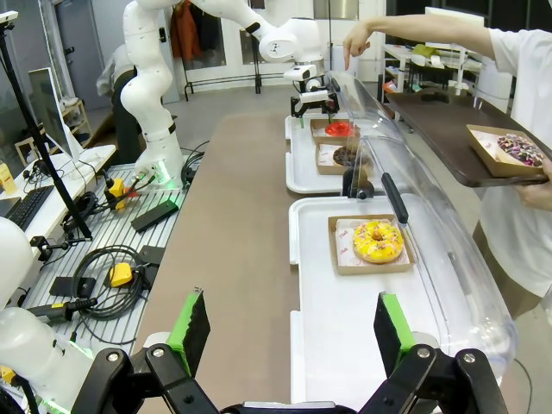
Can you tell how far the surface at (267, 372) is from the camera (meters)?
About 0.404 m.
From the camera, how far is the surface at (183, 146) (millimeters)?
About 2901 mm.
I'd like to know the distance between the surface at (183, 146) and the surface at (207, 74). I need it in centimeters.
About 174.2 cm.
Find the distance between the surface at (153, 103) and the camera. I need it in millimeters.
About 892 mm.
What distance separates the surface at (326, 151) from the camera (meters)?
About 0.831 m.
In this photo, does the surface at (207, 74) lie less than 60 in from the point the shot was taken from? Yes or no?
No.
